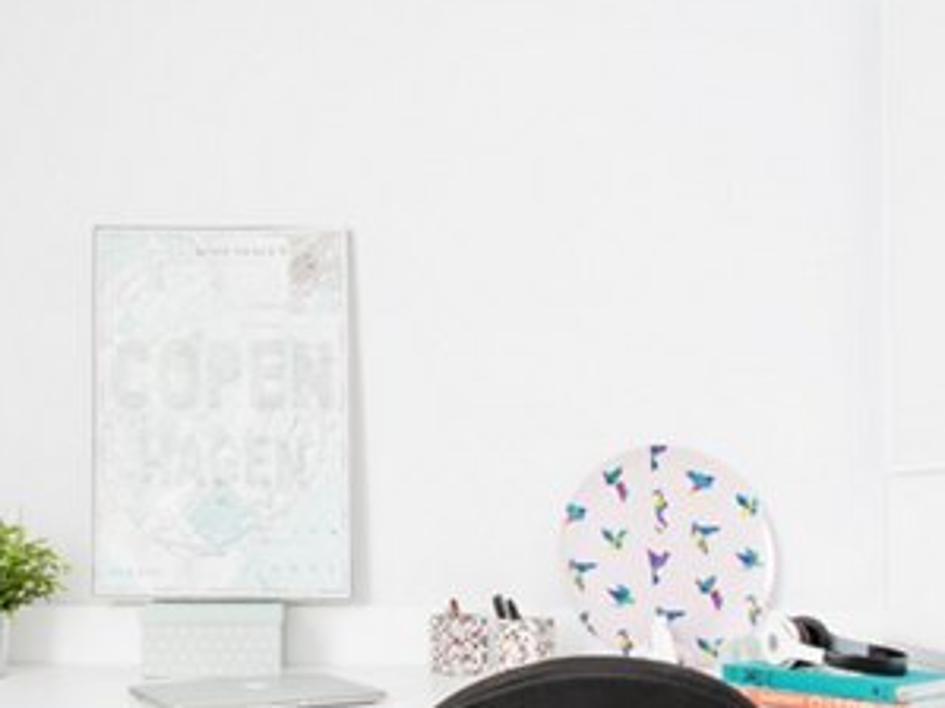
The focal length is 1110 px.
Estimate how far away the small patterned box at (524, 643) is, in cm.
175.1
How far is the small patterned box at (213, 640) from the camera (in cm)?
175.1
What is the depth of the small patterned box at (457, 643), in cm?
179.4
